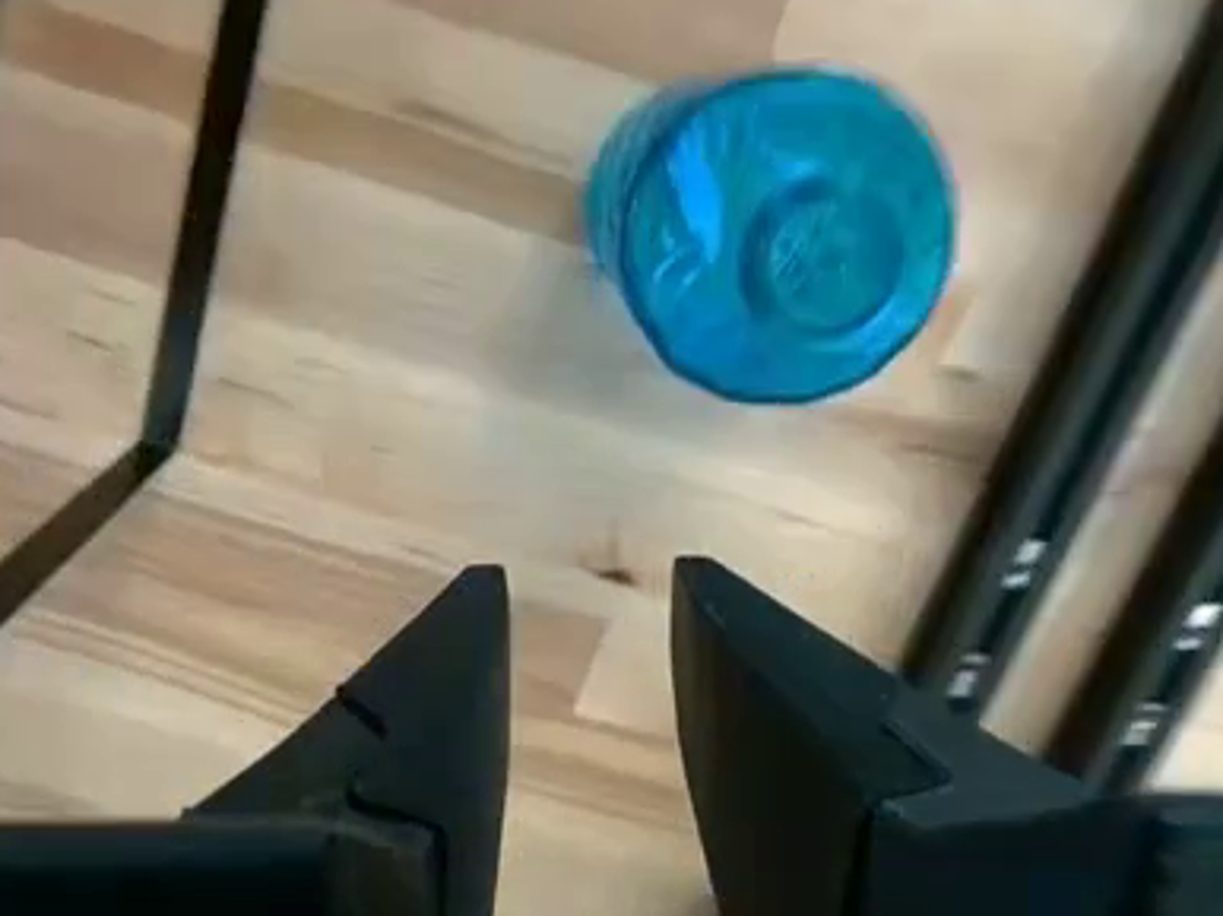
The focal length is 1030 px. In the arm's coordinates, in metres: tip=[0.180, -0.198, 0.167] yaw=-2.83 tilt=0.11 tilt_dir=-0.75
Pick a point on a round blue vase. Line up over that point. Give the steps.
Round blue vase: pixel (771, 207)
Where the gripper would land: (567, 326)
Error right in the picture ≈ 0.033 m
Error up in the picture ≈ 0.037 m
Picture right, in the arm's axes = (cos(yaw), sin(yaw)) = (cos(-2.83), sin(-2.83)) = (-0.952, -0.307)
Picture up, in the arm's axes = (-sin(yaw), cos(yaw)) = (0.307, -0.952)
Move = error right × picture right + error up × picture up = 0.033 × (-0.952, -0.307) + 0.037 × (0.307, -0.952) = (-0.020, -0.045) m
Target = tip + move = (0.180, -0.198) + (-0.020, -0.045) = (0.160, -0.243) m
Distance to move = √((-0.020)² + (-0.045)²) = 0.049 m
Lined up before the move (within 0.02 m)? 0.049 ≥ 0.02, so no
